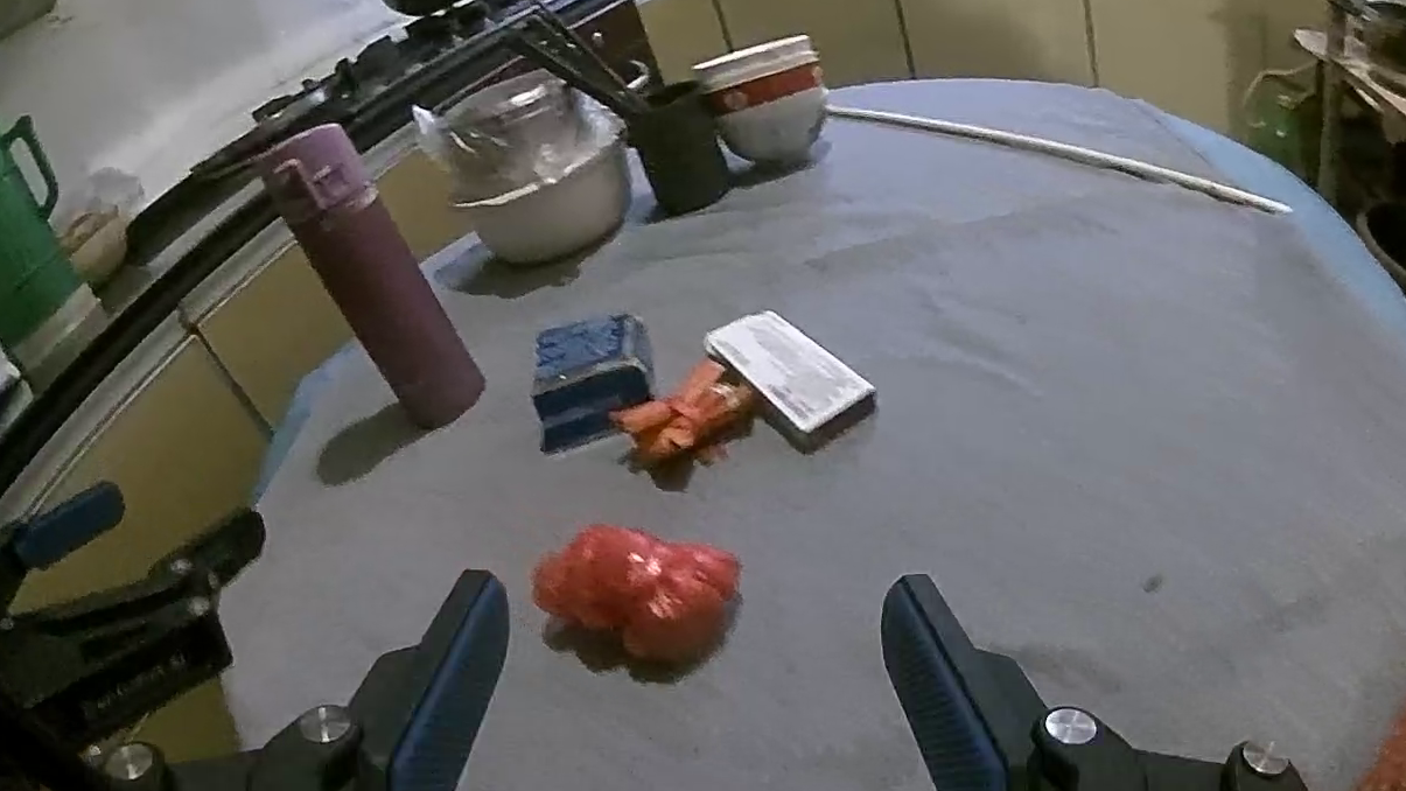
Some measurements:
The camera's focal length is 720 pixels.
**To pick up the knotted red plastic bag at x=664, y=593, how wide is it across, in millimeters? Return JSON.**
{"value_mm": 46}

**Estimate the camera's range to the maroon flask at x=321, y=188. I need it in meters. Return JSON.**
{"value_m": 0.383}

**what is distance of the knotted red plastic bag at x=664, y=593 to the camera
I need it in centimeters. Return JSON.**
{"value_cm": 27.5}

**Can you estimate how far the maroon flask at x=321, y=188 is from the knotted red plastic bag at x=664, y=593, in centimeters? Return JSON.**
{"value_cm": 31.2}

